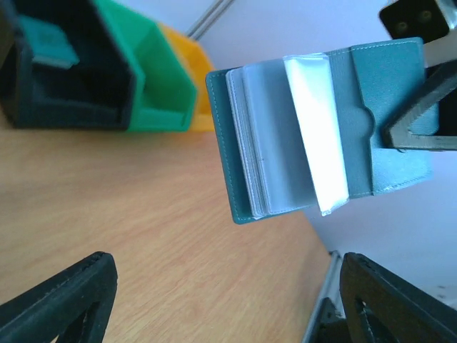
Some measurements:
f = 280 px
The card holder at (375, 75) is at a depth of 18.6 cm.
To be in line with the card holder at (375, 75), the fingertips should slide 9.7 cm right.
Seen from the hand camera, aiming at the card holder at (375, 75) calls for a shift up.
